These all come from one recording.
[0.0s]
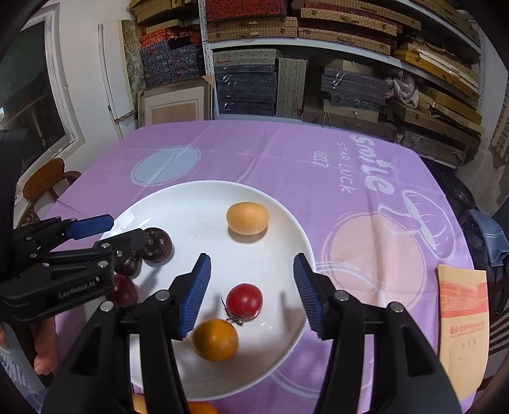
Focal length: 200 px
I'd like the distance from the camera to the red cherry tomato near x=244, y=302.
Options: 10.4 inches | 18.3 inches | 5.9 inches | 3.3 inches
5.9 inches
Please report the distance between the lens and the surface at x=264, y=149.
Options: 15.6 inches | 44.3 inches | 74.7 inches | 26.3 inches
15.6 inches
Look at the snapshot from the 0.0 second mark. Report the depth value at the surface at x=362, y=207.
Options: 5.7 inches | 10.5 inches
10.5 inches
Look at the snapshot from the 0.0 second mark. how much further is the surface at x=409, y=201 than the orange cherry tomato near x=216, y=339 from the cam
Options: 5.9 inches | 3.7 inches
5.9 inches
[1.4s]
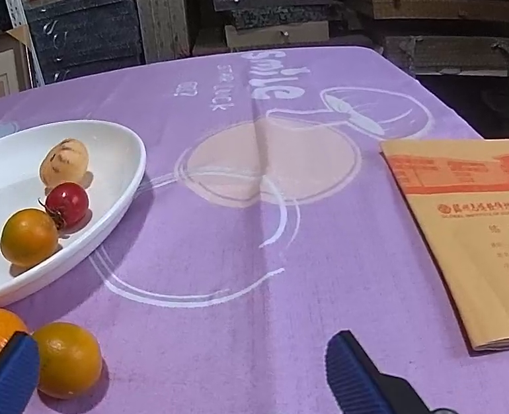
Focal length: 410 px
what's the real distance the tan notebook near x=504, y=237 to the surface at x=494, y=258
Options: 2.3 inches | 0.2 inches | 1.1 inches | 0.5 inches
1.1 inches
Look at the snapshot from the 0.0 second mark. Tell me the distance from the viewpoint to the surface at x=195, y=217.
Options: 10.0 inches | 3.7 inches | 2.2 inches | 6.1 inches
10.0 inches
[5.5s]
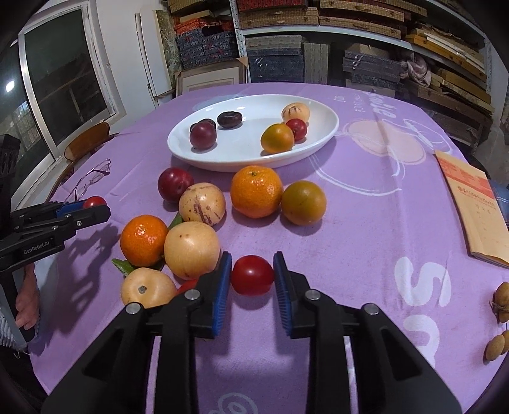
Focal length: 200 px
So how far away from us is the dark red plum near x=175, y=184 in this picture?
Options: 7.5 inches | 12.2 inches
7.5 inches
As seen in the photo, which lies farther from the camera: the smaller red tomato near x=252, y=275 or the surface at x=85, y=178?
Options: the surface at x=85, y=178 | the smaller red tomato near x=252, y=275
the surface at x=85, y=178
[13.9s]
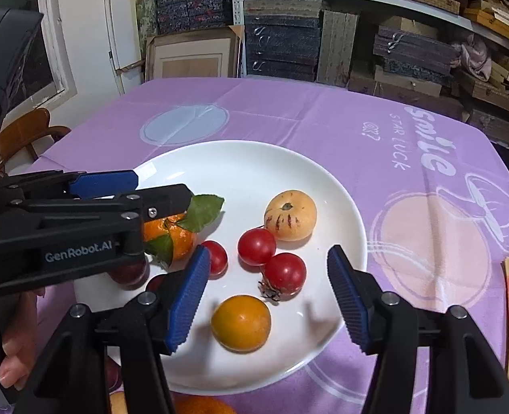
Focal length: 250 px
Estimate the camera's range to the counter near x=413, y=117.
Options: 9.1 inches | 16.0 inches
16.0 inches
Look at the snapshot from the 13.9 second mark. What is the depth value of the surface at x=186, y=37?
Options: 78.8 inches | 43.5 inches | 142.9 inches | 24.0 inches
43.5 inches
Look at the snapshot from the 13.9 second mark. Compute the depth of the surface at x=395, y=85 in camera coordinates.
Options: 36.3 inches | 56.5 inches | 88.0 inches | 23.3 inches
36.3 inches
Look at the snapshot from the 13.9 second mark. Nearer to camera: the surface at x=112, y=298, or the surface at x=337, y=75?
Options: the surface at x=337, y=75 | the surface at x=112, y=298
the surface at x=112, y=298
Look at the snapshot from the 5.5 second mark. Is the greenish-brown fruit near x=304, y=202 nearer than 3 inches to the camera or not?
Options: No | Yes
No
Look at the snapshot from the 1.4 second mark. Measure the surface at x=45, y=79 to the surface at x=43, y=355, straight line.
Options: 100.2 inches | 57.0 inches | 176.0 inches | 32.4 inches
57.0 inches
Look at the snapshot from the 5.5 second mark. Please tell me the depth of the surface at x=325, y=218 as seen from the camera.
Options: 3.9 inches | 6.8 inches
6.8 inches
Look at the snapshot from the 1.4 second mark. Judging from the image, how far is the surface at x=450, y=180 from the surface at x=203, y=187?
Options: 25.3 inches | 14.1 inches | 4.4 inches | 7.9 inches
7.9 inches
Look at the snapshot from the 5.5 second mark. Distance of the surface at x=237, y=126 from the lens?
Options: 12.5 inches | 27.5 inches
12.5 inches
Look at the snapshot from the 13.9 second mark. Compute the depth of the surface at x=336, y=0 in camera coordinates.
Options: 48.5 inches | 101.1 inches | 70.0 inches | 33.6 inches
33.6 inches
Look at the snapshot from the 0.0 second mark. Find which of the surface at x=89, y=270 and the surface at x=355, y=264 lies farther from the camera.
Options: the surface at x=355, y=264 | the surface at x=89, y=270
the surface at x=355, y=264
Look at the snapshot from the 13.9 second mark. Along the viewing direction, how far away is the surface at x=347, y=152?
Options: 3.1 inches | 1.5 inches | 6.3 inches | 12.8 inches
12.8 inches
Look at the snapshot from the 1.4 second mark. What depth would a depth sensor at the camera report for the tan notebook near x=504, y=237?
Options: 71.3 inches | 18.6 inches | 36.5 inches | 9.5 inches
9.5 inches
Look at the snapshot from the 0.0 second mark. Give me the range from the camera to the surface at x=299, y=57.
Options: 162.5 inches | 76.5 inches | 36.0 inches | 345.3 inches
36.0 inches
